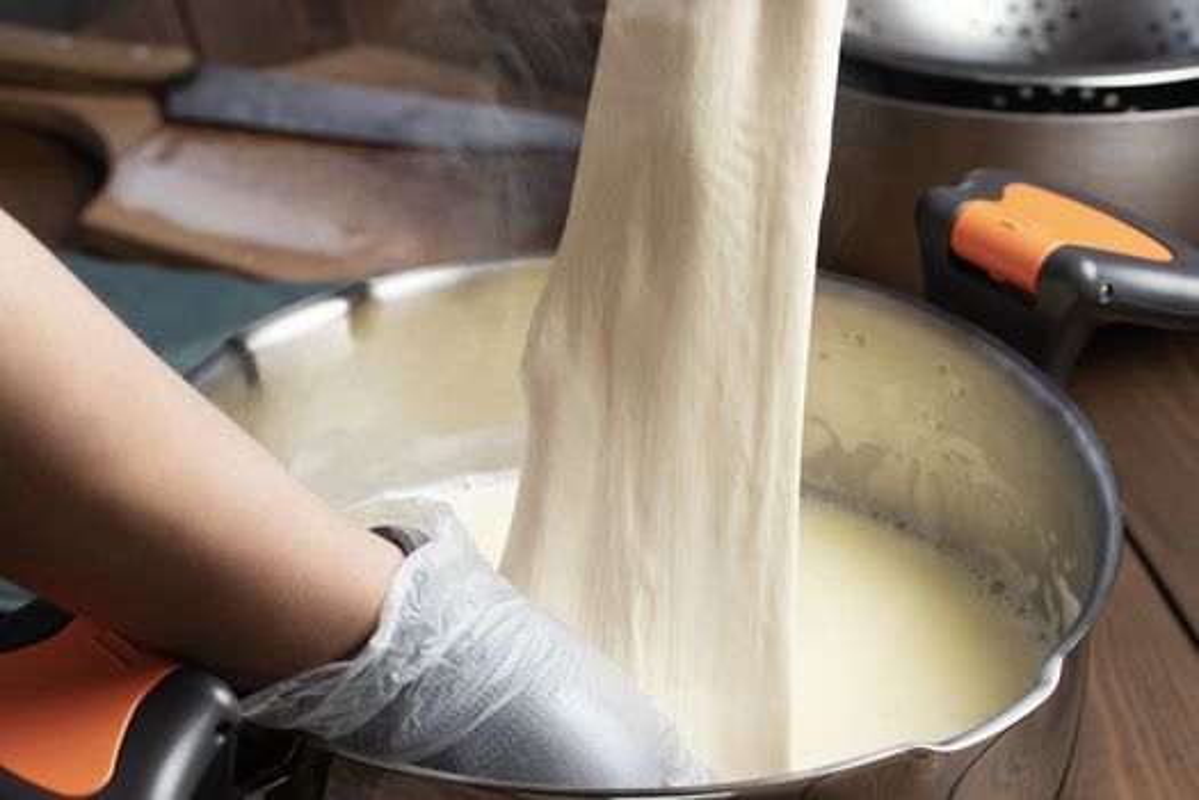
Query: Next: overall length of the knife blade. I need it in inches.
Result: about 7.1 inches
